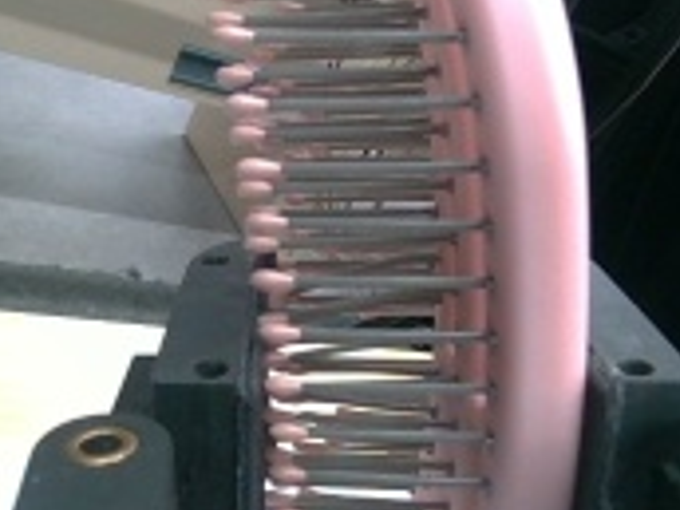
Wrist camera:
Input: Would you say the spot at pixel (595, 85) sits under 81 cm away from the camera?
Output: no
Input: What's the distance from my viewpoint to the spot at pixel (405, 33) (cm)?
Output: 8.4
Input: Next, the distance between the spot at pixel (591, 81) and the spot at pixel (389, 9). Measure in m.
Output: 1.361
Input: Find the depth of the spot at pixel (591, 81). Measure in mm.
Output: 1370
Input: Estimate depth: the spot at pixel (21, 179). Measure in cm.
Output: 159.4
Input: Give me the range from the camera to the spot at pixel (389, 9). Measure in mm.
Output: 89
